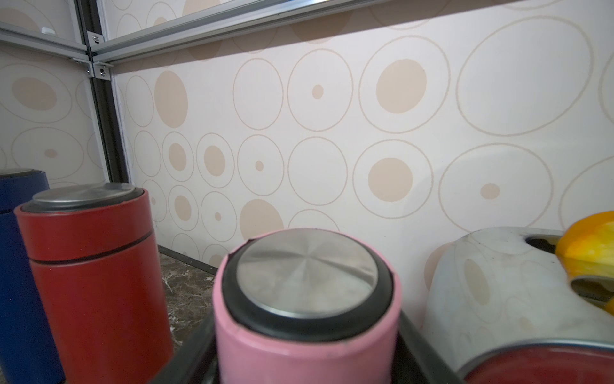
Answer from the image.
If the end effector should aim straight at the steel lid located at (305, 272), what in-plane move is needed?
0.1 centimetres to the left and 3.3 centimetres up

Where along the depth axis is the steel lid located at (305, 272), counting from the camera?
approx. 7.2 centimetres

